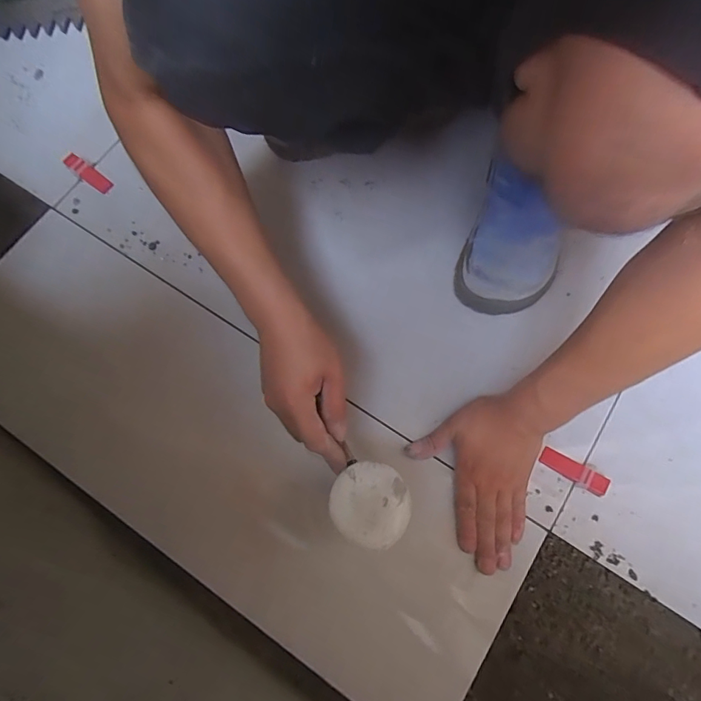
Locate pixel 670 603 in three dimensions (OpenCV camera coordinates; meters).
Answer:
(0.335, 0.265, 0.458)

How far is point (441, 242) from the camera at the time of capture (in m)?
0.600

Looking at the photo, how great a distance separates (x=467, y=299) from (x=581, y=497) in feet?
0.848

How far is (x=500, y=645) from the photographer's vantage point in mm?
442

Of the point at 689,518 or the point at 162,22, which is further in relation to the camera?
the point at 689,518

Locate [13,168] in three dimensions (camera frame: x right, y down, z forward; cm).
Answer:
(-47.2, -25.5, 61.5)

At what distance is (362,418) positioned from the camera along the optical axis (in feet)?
1.681

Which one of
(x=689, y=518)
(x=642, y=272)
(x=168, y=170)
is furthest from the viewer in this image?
(x=689, y=518)

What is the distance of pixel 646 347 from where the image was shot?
1.088 ft

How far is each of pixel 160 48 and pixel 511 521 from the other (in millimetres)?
496

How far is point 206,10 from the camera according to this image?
24.1 centimetres

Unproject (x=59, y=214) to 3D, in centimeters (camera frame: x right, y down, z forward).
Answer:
(-40.3, -18.7, 60.6)

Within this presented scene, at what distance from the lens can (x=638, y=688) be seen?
438mm

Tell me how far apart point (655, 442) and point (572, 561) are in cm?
16.9

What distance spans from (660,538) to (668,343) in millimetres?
279

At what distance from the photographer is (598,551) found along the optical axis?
469 mm

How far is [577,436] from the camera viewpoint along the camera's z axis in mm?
513

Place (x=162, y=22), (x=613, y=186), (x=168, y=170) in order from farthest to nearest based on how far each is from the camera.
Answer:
(x=168, y=170) > (x=162, y=22) > (x=613, y=186)

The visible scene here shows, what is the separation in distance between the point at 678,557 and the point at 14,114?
1.037 meters

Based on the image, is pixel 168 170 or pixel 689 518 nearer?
pixel 168 170

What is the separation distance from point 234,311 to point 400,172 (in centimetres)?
29.7

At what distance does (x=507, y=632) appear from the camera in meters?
0.447
